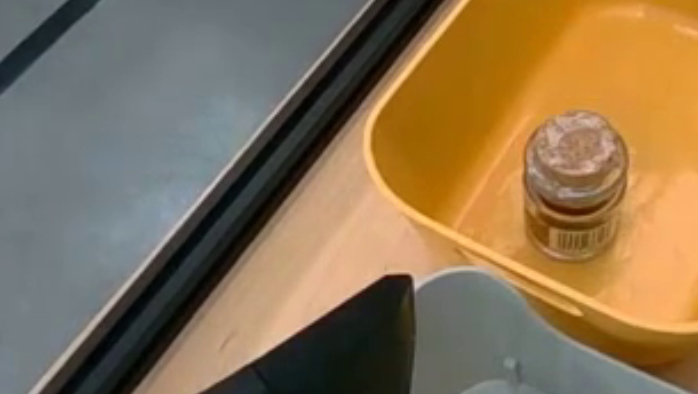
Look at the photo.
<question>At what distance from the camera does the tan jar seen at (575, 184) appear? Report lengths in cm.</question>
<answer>25.9 centimetres</answer>
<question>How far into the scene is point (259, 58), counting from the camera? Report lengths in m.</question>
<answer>1.629 metres</answer>
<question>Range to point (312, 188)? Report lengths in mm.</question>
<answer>353 millimetres</answer>
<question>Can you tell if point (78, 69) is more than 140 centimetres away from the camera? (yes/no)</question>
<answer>yes</answer>
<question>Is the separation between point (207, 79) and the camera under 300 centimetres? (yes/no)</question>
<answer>yes</answer>
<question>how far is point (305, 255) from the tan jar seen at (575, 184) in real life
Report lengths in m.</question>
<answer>0.129 metres</answer>
